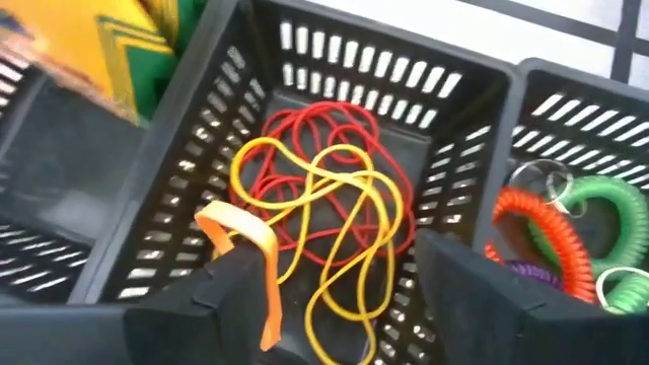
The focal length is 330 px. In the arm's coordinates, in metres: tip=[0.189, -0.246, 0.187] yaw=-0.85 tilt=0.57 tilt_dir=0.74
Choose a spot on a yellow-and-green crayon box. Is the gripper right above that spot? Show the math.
Yellow-and-green crayon box: at (93, 40)
Where the gripper would land: (345, 244)
Error right in the image ≈ -0.077 m
Error up in the image ≈ 0.056 m
Image right, in the arm's axes = (cos(yaw), sin(yaw)) = (cos(-0.85), sin(-0.85)) = (0.660, -0.751)
Image up, in the arm's axes = (-sin(yaw), cos(yaw)) = (0.751, 0.660)
Move = error right · image right + error up · image up = -0.077 · (0.660, -0.751) + 0.056 · (0.751, 0.660) = (-0.009, 0.095) m
Goal = tip + move = (0.189, -0.246) + (-0.009, 0.095) = (0.180, -0.151) m
Distance to move = √((-0.009)² + 0.095²) = 0.095 m
Lined up (within 0.02 m)? 0.095 ≥ 0.02, so no
